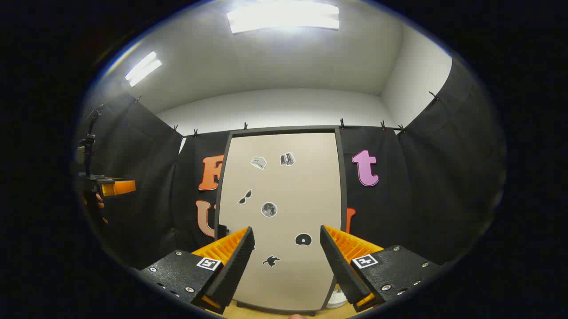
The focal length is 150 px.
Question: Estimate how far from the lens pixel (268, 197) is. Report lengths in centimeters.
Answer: Somewhere near 38 centimeters.

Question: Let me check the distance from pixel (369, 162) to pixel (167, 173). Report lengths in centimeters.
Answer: I'd say 162 centimeters.

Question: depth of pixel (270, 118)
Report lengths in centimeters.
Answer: Somewhere near 172 centimeters.

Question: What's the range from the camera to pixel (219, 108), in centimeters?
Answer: The camera is 185 centimeters from pixel (219, 108).

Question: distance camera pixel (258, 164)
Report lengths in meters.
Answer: Approximately 0.43 meters.

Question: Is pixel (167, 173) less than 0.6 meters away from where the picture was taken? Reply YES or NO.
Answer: NO

